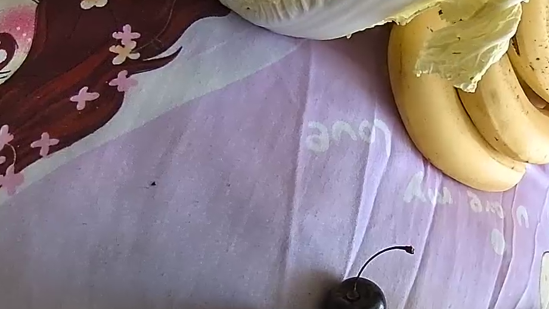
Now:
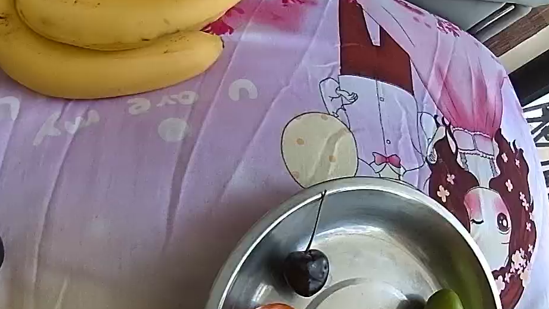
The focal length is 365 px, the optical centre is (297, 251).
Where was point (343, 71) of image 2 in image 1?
out of view
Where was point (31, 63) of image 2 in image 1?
[440, 113]
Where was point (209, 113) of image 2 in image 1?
[511, 233]
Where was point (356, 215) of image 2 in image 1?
out of view
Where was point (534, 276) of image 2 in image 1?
out of view
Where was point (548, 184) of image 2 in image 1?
out of view
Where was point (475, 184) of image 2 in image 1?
out of view
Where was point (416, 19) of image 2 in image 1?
out of view
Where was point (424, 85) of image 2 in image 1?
out of view
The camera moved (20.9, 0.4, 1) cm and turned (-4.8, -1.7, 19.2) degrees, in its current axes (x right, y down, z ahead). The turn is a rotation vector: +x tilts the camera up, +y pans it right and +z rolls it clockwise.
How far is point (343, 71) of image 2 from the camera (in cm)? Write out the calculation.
Match in image 1: out of view, so can't triangulate
Depth by eye ≈ 27.9 cm
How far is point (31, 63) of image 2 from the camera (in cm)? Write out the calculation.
Match in image 1: (440, 113)
Lens distortion: too large to triangulate
Depth by eye ≈ 15.4 cm
